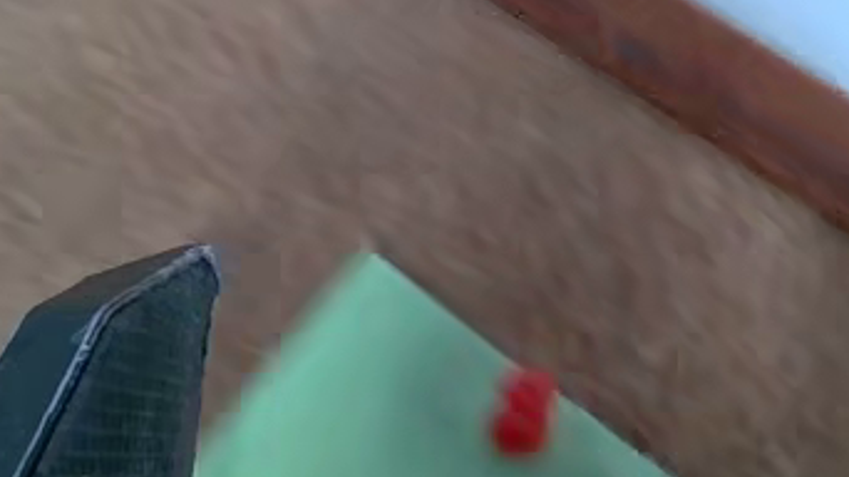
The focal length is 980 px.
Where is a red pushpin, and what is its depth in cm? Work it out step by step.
Pixel: (520, 406)
Opposite edges: (516, 455), (532, 370)
Apparent size = sqrt((532 - 516)^2 + (455 - 370)^2) = 86 px
Real size: about 1.1 cm
Distance = focal length * real size / apparent size = 980 * 1.1 / 86 = 12.5 cm
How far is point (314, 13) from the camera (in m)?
0.147
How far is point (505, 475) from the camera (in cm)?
11.9
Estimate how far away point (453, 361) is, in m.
0.124
